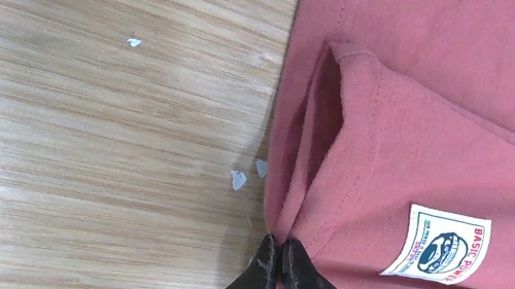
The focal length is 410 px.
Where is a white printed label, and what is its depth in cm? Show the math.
Location: (445, 248)
Edge pixels: (430, 280), (444, 212)
Span in pixels = √((444 - 430)² + (280 - 212)²) = 69 px
Real span ≈ 3.1 cm
Depth = focal length · real span / span in pixels = 410 · 3.1 / 69 = 18.4 cm
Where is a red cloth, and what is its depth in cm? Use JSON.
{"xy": [451, 75], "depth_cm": 17.2}
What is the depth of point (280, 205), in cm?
15.3
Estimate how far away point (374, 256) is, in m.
0.166
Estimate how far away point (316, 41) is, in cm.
15.1
